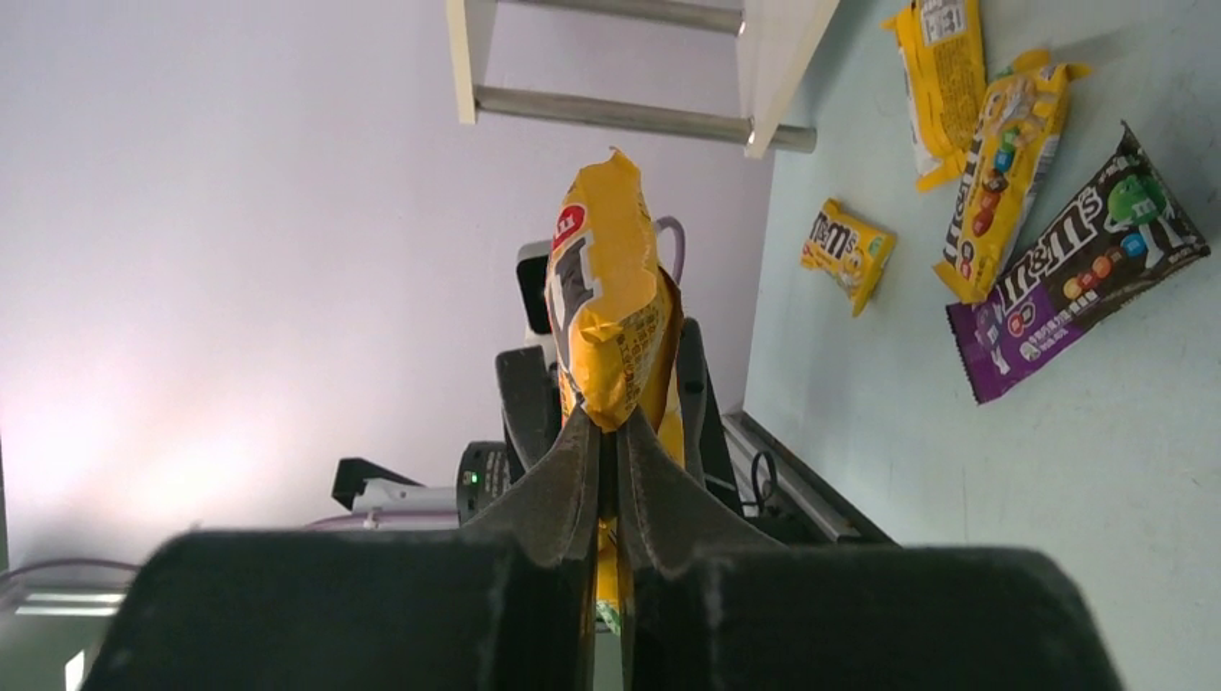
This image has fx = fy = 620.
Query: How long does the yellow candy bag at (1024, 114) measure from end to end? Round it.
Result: 12 cm
